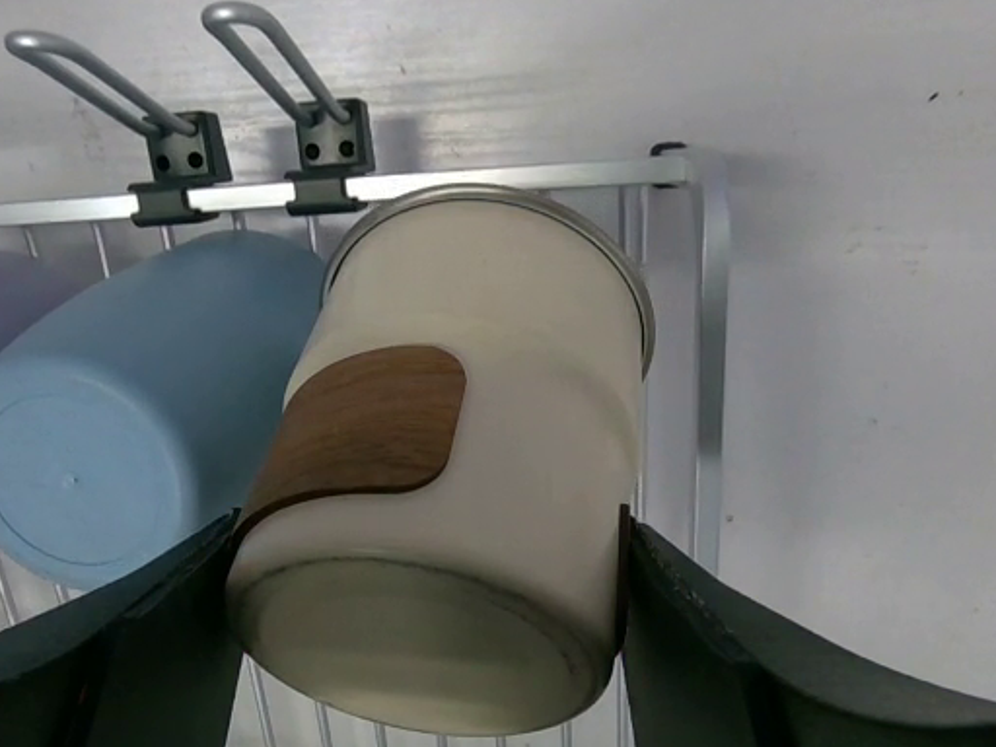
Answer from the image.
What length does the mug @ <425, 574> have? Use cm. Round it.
It measures roughly 10cm.
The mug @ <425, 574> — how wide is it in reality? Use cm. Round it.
6cm
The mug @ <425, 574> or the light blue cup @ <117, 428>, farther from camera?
It would be the light blue cup.
